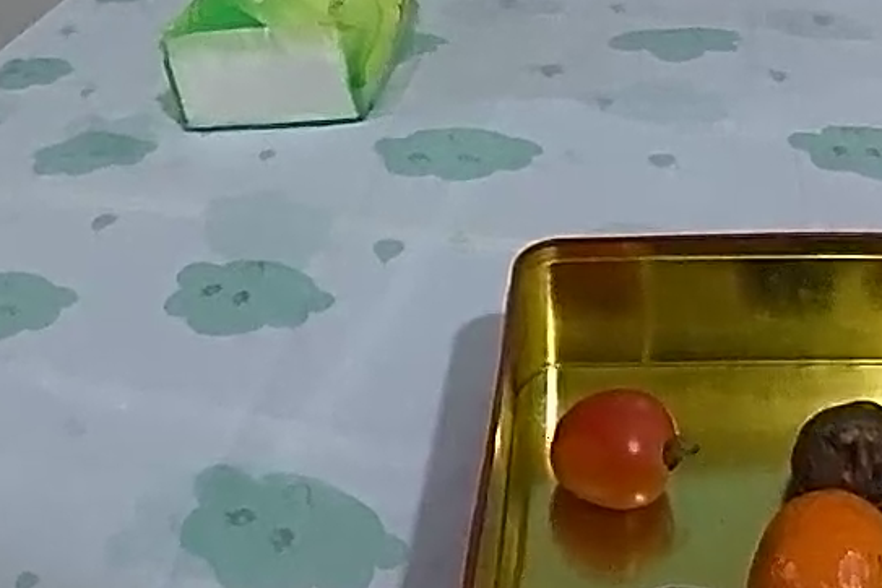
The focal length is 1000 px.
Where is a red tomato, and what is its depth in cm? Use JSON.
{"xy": [619, 444], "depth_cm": 24.3}
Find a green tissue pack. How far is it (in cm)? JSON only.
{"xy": [294, 33], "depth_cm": 43.6}
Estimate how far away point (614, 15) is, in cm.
50.8
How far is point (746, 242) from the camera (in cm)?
25.8
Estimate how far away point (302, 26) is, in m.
0.434
